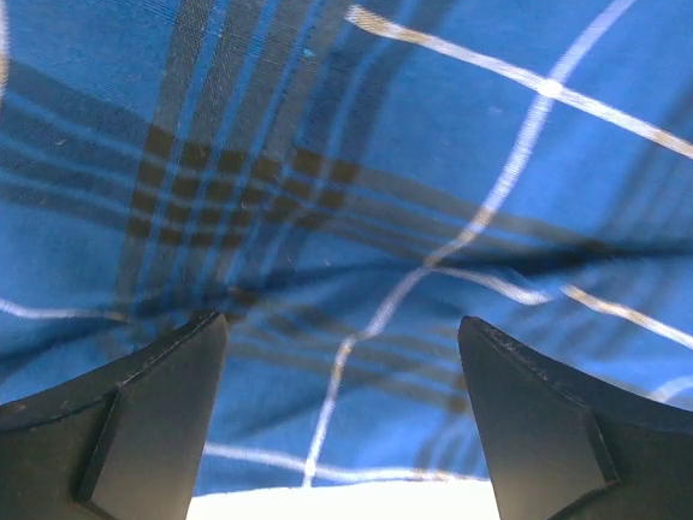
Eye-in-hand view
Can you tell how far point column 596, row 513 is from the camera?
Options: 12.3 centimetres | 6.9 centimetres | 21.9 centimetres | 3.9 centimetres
6.9 centimetres
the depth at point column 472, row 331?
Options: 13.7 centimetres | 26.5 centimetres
13.7 centimetres
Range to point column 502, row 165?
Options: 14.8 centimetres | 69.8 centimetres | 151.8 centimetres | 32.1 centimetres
14.8 centimetres
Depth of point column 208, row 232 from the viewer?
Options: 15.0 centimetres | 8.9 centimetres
15.0 centimetres
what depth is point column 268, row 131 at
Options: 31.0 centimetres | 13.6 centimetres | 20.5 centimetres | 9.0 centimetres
13.6 centimetres
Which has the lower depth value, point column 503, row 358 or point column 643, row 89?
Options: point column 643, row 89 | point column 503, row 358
point column 503, row 358
